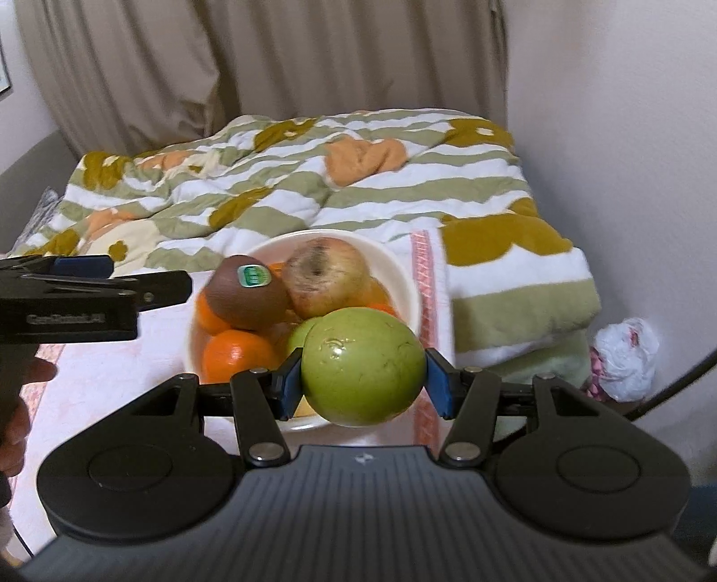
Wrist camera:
Taking x to grow rightward, would the offset dx = x_object - x_centre for the brown kiwi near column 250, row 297 be negative or positive?
=> negative
If the brown kiwi must end up exactly halfway across the photo, which way does it travel, left or right?
=> right
Does the brown kiwi fail to be farther from the camera than the green apple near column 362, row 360?
=> no
